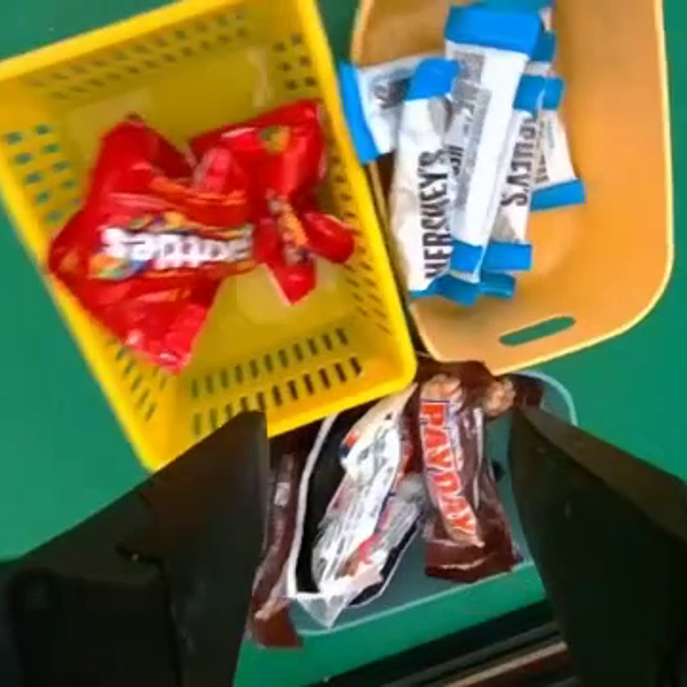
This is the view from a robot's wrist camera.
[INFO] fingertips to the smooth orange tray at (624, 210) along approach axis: 16.3 cm
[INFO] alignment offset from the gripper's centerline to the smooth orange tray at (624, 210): right by 11.2 cm, up by 1.8 cm
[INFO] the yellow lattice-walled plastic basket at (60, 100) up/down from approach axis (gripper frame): up by 6.0 cm
